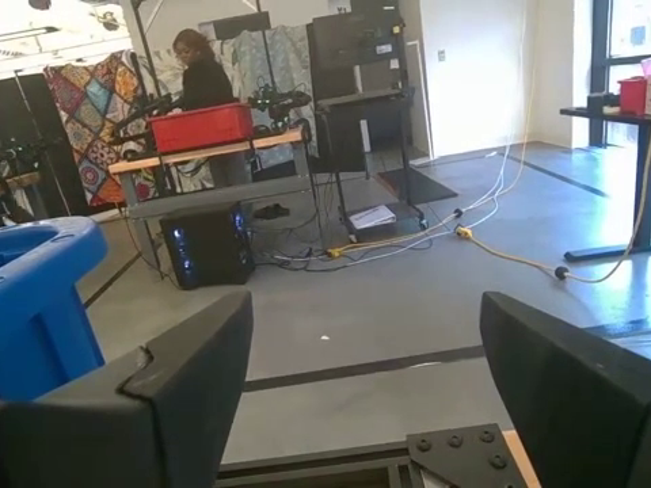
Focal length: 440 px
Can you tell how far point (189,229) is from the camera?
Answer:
2.68 meters.
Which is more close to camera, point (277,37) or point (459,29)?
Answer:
Point (277,37).
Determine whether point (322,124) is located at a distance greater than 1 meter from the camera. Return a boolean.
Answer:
True
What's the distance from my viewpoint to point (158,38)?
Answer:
3.33 meters.
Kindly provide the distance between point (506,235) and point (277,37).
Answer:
2.18 meters.
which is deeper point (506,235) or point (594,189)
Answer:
Point (594,189).
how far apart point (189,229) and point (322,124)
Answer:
1.14 meters.
